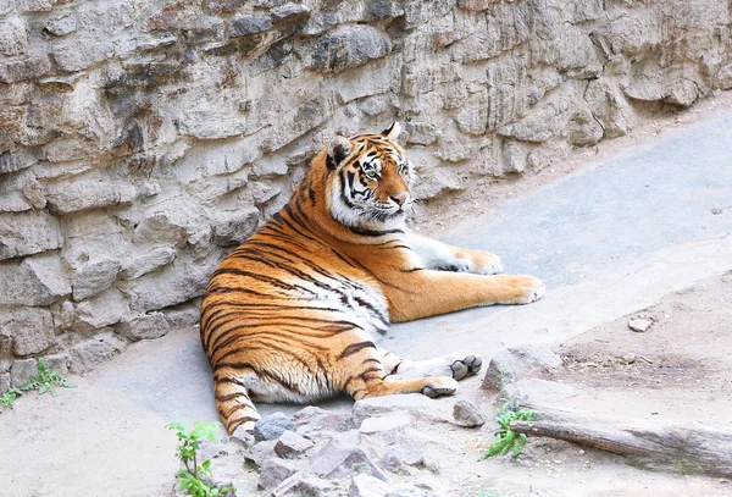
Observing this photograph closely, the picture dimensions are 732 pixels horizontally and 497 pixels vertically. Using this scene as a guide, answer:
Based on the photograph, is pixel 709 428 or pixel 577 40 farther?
pixel 577 40

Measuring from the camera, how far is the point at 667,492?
6992 millimetres

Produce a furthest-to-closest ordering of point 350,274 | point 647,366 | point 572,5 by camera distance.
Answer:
1. point 572,5
2. point 350,274
3. point 647,366

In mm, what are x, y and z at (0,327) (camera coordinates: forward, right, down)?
(10445, -1734, 376)

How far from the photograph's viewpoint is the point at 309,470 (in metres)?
7.14

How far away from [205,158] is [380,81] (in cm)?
184

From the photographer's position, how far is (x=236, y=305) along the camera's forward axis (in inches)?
431

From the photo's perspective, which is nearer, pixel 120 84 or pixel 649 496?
pixel 649 496

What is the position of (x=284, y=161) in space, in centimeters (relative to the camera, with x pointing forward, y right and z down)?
(1247, -46, -49)

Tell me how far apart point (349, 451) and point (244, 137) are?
496 cm

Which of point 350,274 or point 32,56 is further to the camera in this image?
point 350,274

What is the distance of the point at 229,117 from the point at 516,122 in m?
3.39

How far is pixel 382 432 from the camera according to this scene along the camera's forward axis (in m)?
7.89

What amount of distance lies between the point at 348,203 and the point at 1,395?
2326mm

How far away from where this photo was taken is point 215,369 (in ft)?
34.7

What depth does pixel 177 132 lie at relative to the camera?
11.2 meters

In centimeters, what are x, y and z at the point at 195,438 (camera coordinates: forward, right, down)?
(720, -56, 62)

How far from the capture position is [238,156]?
39.0 feet

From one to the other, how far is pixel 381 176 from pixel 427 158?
1.98 metres

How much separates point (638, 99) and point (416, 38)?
2.93 m

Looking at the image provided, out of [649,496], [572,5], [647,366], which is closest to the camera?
[649,496]

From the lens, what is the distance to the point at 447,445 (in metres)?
8.09

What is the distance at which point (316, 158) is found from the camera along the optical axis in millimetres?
12328
